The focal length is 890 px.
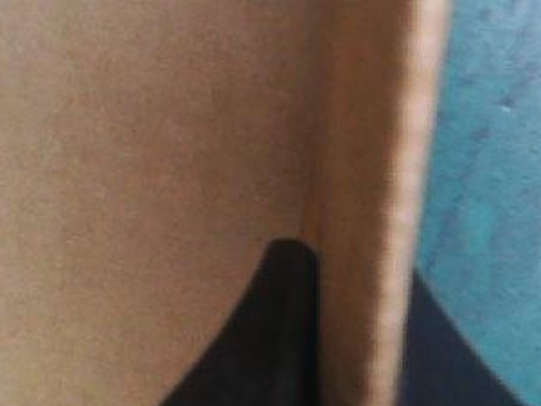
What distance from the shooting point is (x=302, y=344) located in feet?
0.309

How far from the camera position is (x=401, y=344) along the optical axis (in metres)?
0.092

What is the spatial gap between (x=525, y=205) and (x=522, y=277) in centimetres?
1.9

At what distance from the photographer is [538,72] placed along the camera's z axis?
215mm

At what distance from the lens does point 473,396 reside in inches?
3.31

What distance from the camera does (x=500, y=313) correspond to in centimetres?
23.1

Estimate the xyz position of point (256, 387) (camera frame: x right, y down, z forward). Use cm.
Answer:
(-0.1, 1.7, 8.6)

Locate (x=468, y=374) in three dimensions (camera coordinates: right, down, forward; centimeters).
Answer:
(1.9, 1.6, 8.8)

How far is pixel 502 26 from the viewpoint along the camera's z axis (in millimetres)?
213

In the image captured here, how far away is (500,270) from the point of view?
0.228 metres

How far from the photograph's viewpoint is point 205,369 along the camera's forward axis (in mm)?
90

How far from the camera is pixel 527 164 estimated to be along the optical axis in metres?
0.221

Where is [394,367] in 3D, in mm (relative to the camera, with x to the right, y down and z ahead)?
(12, 16, 88)
